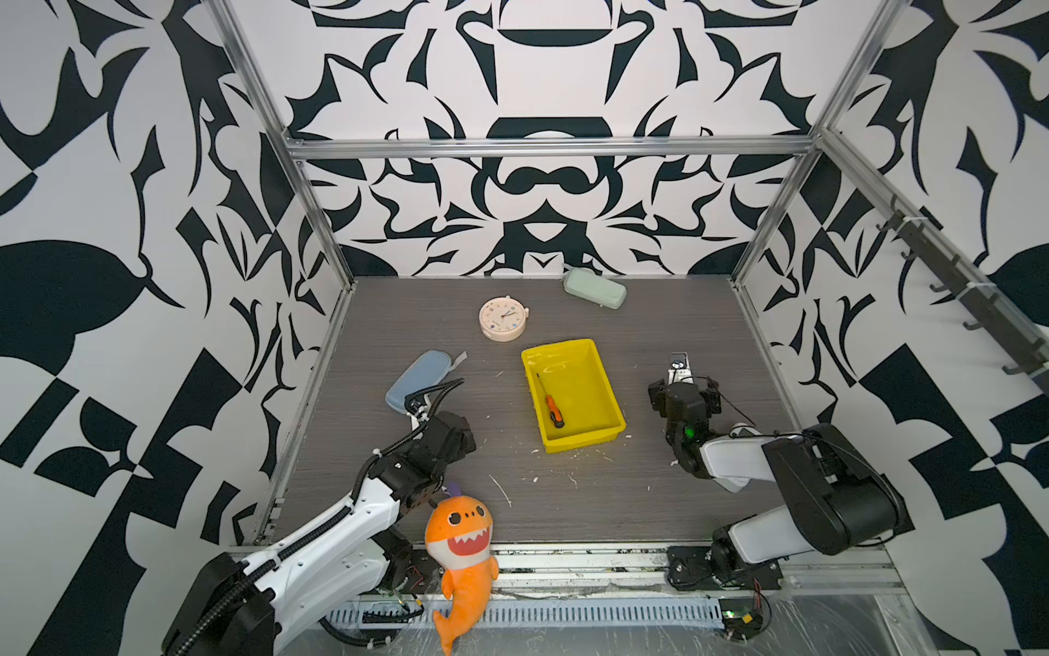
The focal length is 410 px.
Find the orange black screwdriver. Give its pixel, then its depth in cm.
(558, 419), 92.4 cm
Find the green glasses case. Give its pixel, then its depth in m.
(612, 294), 1.164 m
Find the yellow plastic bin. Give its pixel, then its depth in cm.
(574, 374), 100.4 cm
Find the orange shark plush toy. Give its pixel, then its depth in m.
(458, 529), 0.722 m
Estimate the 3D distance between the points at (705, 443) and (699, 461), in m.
0.032
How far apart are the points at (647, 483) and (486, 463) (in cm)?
34.1
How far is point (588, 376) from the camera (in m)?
1.015
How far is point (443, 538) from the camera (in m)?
0.709
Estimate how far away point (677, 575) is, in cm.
74.3
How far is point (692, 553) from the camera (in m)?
0.765
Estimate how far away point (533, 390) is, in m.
0.915
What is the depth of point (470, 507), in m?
0.759
